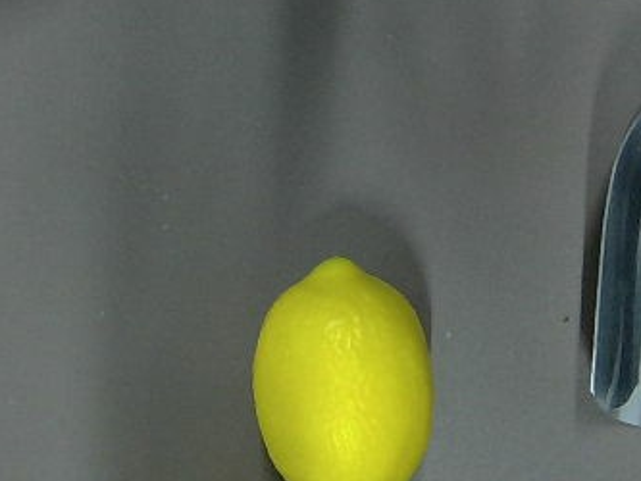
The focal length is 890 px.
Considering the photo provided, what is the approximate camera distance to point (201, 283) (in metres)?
0.36

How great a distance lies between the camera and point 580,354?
0.35 m

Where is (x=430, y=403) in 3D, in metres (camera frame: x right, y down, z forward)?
(0.038, 0.057, 0.316)

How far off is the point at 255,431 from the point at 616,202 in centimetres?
16.6

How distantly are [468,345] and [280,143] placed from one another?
0.11 m

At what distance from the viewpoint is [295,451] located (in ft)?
1.01

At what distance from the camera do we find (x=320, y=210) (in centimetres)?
35.5

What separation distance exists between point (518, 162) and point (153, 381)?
0.561ft

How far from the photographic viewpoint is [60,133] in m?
0.36

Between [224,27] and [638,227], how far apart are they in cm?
17.6

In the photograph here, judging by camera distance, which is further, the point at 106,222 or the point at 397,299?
the point at 106,222

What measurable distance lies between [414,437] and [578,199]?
0.375 ft

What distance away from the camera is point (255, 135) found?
355mm

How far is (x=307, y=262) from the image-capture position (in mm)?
356

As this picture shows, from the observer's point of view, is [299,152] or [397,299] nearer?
[397,299]

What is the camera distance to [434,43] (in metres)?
0.35

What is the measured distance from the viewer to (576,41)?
13.50 inches

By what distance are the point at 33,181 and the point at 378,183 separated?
0.14 m

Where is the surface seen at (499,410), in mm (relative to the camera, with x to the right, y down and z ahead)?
(70, 67, 355)

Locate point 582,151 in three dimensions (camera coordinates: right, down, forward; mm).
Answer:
(101, -35, 345)
